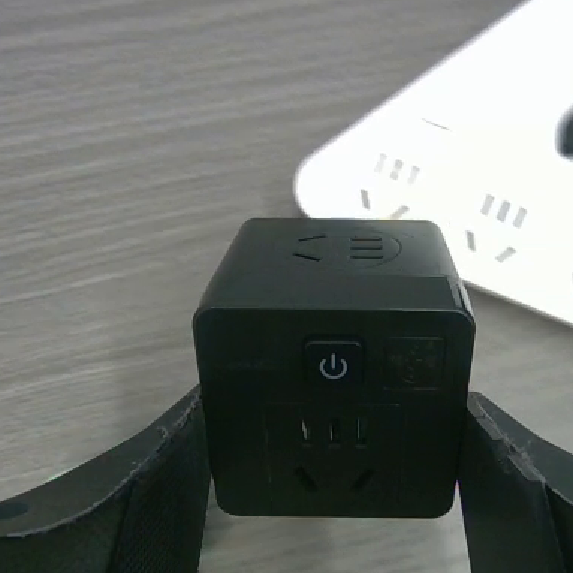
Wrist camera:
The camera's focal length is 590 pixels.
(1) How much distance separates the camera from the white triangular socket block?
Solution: 214 millimeters
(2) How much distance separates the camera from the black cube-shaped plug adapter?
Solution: 118 millimeters
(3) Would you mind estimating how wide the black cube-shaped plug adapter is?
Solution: 56 millimeters
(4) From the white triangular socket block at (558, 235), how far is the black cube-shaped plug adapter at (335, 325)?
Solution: 129 millimeters
